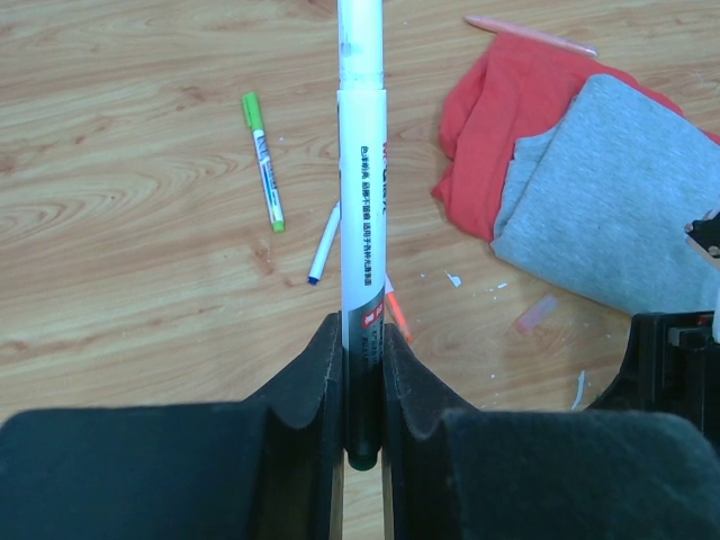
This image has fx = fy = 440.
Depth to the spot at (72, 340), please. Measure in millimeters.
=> Its depth is about 360 mm.
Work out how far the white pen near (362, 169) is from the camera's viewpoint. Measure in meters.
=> Its depth is about 0.090 m.
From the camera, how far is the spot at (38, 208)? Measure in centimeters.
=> Somewhere near 38.7 cm.
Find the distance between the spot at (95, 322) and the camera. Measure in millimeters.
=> I'd say 364 mm.
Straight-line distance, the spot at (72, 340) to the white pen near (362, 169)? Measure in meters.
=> About 0.371 m.
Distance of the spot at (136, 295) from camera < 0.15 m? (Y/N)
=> N
